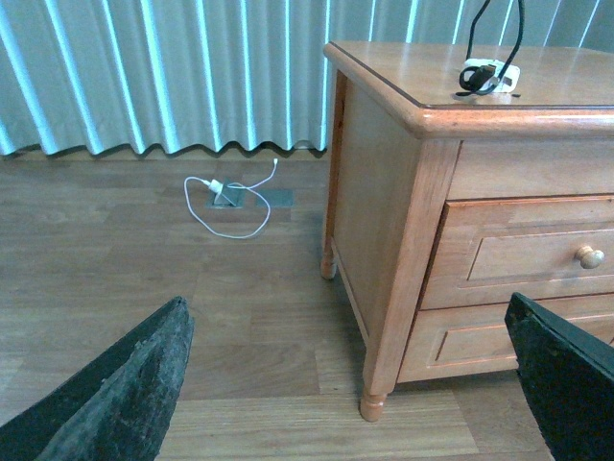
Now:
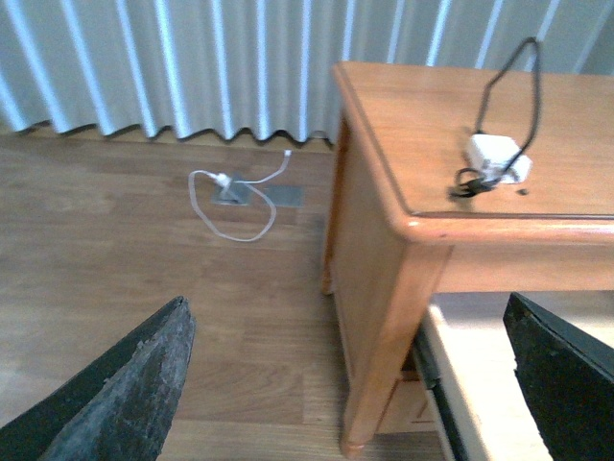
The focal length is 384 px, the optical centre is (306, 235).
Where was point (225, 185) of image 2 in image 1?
[219, 191]
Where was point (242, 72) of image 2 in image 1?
[227, 86]
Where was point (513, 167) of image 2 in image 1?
[505, 75]
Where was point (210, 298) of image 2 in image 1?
[214, 289]
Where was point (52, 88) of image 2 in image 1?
[40, 110]
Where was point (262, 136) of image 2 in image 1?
[250, 147]
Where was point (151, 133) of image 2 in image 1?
[140, 150]
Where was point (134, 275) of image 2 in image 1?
[135, 274]
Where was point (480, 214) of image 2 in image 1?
[484, 106]
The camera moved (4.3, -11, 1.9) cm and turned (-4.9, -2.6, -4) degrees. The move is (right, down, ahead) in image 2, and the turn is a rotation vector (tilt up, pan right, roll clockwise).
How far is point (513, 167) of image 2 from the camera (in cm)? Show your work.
Same point in image 1: (505, 75)
Lens distortion: small
Corrected for the turn = (505, 75) rotated by (4.9, 2.6, 4) degrees = (549, 46)
Disparity in y = 46 - 167 = -121 px
Pixels from centre = 46 - 235 = -189 px
Depth = (focal length · move down - pixels from centre · move ahead) / disparity = (384 · (-11) - (-189) · 1.9) / (-121) = (-4224 - (-359.1)) / (-121) = -3864.9 / (-121) = 31.9 cm
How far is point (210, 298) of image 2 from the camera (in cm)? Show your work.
Same point in image 1: (214, 289)
Lens distortion: small
Corrected for the turn = (214, 289) rotated by (4.9, 2.6, 4) degrees = (231, 250)
Disparity in y = 250 - 298 = -48 px
Pixels from centre = 250 - 235 = 15 px
Depth = (focal length · move down - pixels from centre · move ahead) / disparity = (384 · (-11) - 15 · 1.9) / (-48) = (-4224 - 28.5) / (-48) = -4252.5 / (-48) = 88.6 cm
